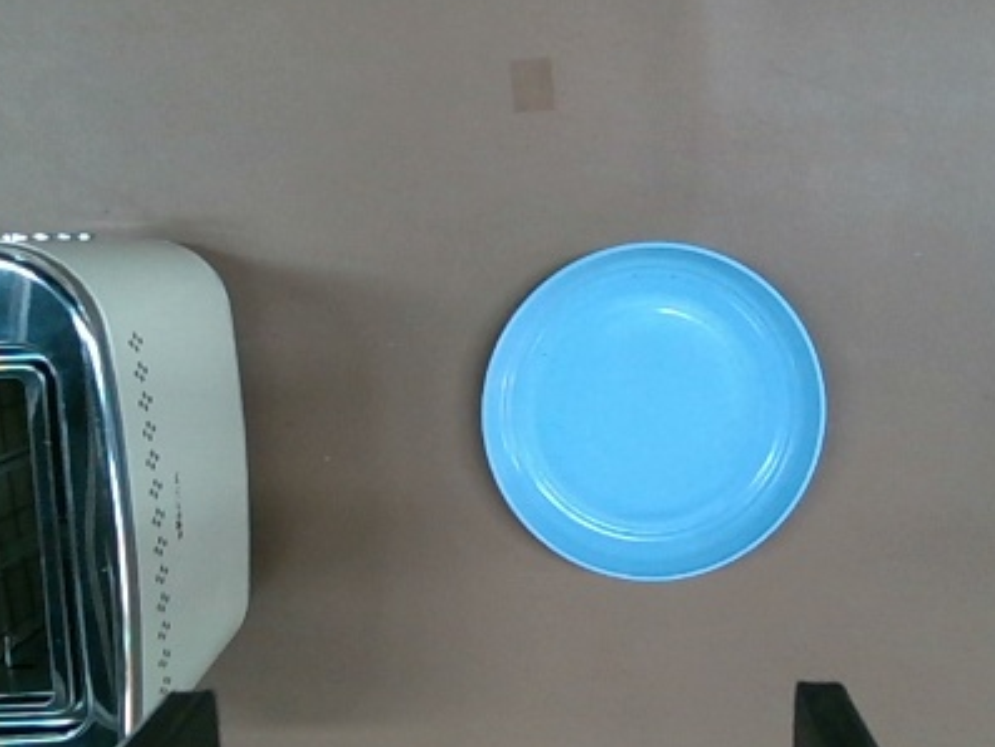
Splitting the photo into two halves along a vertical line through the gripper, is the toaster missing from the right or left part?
Right.
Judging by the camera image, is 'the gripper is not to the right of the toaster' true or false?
False.
